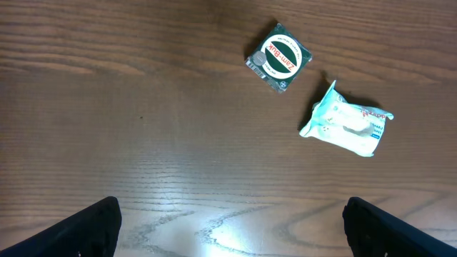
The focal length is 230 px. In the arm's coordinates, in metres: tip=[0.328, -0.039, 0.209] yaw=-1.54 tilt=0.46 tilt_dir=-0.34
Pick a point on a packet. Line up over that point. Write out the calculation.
Packet: pixel (346, 124)
Going straight down, the gripper lands at: (200, 149)
Error right in the picture ≈ 0.190 m
Error up in the picture ≈ 0.035 m
Picture right, in the arm's axes = (cos(yaw), sin(yaw)) = (cos(-1.54), sin(-1.54)) = (0.031, -1.000)
Picture up, in the arm's axes = (-sin(yaw), cos(yaw)) = (1.000, 0.031)
Move = error right · picture right + error up · picture up = 0.190 · (0.031, -1.000) + 0.035 · (1.000, 0.031) = (0.041, -0.189) m
New position = tip + move = (0.328, -0.039) + (0.041, -0.189) = (0.369, -0.228) m
Length of the move = √(0.041² + (-0.189)²) = 0.193 m
Lined up before moving (within 0.02 m)? 0.193 ≥ 0.02, so no
